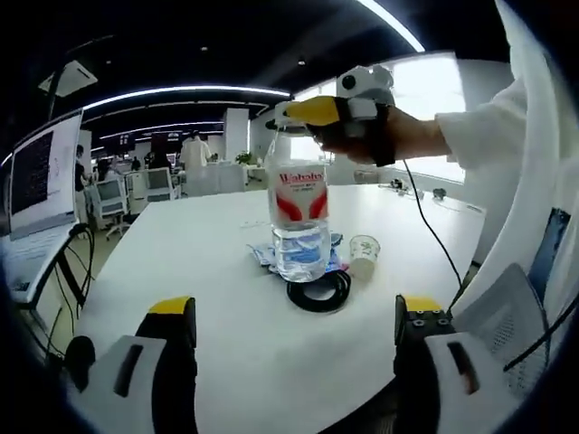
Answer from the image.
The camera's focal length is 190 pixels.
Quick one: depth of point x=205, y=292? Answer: 30.1 cm
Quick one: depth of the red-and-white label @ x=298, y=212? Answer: 16.0 cm
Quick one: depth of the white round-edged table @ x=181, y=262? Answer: 38.2 cm
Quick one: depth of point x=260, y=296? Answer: 30.9 cm
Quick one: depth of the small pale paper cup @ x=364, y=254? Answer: 35.1 cm
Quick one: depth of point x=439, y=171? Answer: 189.3 cm
